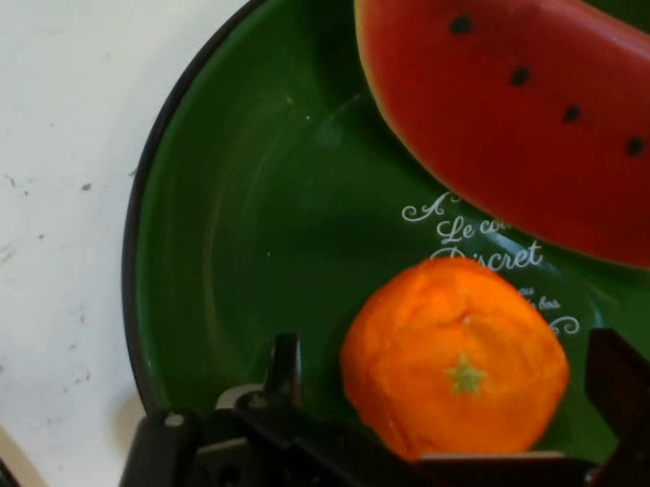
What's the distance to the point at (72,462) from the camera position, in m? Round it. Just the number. 0.21
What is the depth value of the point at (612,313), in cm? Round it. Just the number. 22
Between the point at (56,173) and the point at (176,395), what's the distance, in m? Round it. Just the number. 0.10
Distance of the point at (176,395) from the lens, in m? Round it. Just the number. 0.19
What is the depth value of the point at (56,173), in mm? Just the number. 229
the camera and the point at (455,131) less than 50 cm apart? yes
